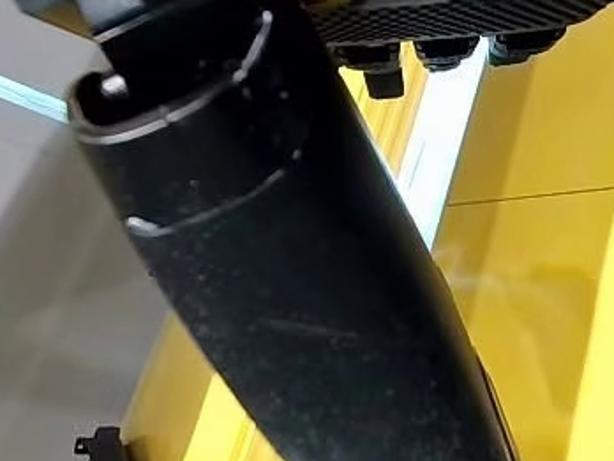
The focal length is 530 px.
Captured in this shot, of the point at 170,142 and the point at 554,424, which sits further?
the point at 554,424

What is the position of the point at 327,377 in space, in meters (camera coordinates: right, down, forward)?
(0.003, 0.021, 0.078)

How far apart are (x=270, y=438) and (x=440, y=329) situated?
0.031 meters

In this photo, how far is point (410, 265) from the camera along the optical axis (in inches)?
3.10

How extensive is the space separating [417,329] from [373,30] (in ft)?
0.153

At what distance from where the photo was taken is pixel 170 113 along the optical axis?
0.062 m

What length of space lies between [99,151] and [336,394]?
0.046 meters

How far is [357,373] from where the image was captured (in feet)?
0.257

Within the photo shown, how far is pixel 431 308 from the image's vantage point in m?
0.081

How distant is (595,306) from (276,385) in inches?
23.24

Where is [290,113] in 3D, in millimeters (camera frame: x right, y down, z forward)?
(-2, -14, 65)

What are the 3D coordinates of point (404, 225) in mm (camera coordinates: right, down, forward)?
(15, -1, 79)

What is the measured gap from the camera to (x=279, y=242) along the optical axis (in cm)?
7.1

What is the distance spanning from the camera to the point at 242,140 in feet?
0.211

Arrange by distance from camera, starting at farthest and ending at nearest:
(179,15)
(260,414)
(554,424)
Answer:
(554,424), (260,414), (179,15)

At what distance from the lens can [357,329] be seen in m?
0.076

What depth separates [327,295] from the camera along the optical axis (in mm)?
74

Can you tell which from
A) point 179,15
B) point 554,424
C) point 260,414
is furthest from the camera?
point 554,424

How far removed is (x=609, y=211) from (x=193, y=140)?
64.3 cm

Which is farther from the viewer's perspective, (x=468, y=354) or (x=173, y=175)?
(x=468, y=354)

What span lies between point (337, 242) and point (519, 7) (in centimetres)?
4.2

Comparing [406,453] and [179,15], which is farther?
[406,453]

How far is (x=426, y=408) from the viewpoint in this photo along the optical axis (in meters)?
0.083
